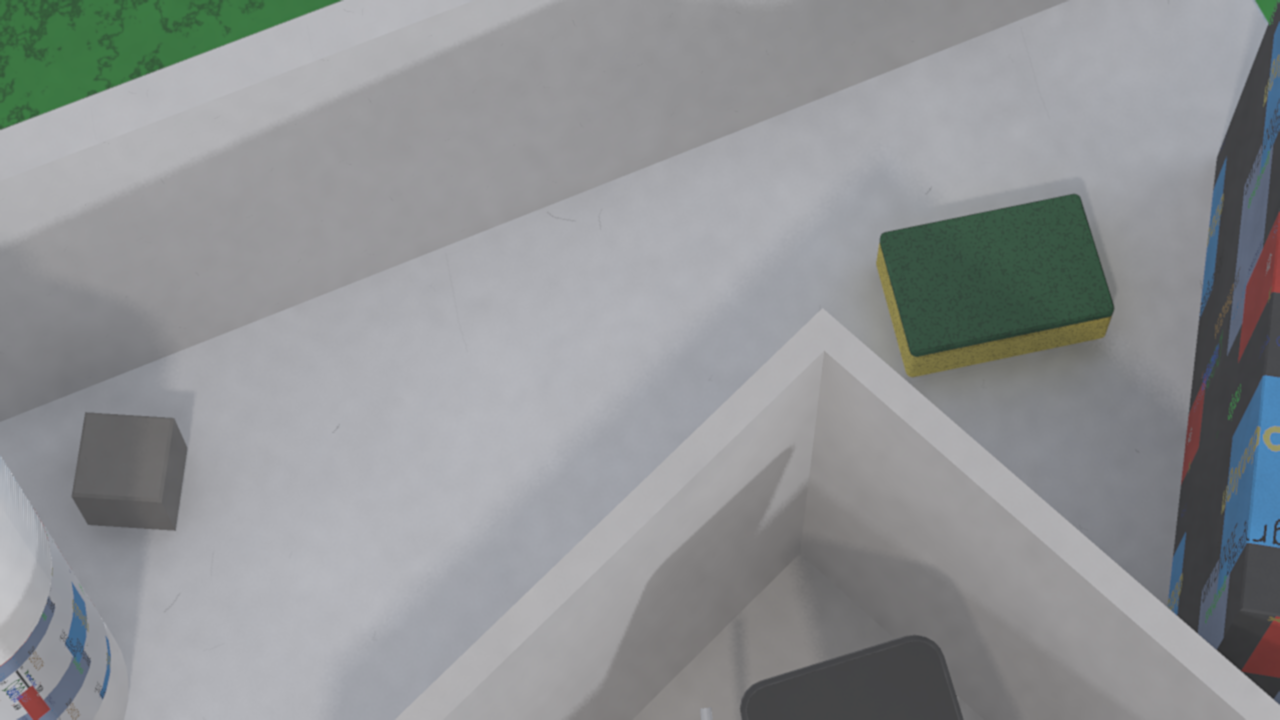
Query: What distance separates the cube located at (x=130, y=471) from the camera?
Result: 45.8 inches.
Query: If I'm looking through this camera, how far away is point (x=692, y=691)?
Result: 45.7 inches.
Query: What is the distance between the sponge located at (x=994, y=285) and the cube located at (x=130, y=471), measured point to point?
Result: 14.6 inches.
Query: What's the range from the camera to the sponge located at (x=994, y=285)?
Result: 47.2 inches.
